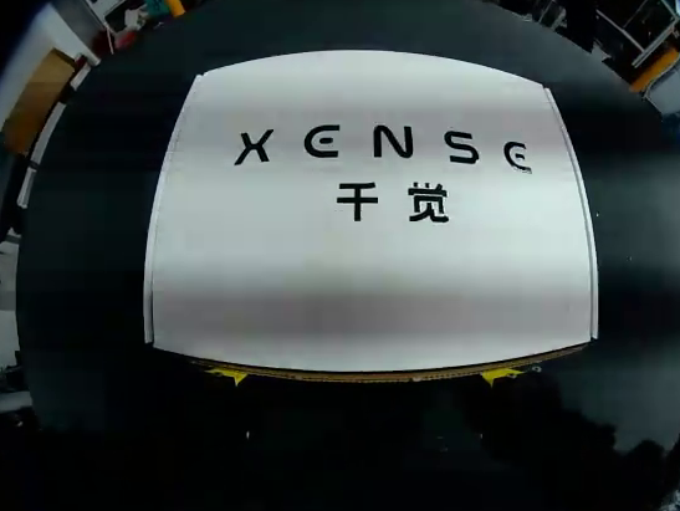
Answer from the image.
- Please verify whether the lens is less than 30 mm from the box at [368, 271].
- no
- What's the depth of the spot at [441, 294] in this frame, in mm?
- 73 mm
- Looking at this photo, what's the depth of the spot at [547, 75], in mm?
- 139 mm
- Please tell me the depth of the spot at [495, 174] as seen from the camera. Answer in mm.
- 77 mm
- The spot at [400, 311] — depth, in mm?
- 73 mm
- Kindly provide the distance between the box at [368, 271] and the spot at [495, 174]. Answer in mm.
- 56 mm
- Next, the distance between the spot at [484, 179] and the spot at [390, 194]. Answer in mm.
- 34 mm
